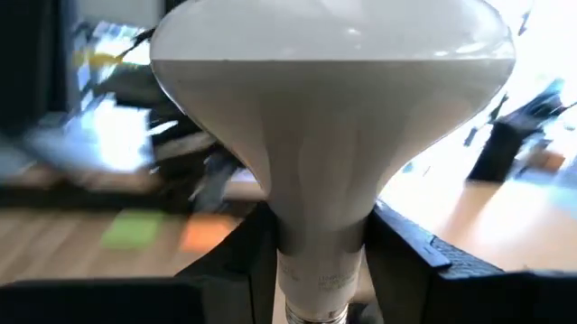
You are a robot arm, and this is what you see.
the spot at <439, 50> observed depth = 0.058 m
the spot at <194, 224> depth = 0.570 m
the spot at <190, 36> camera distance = 0.065 m
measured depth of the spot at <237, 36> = 0.062 m
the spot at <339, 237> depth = 0.087 m
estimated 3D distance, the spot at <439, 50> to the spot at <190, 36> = 0.052 m
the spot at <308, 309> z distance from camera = 0.107 m
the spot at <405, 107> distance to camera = 0.062 m
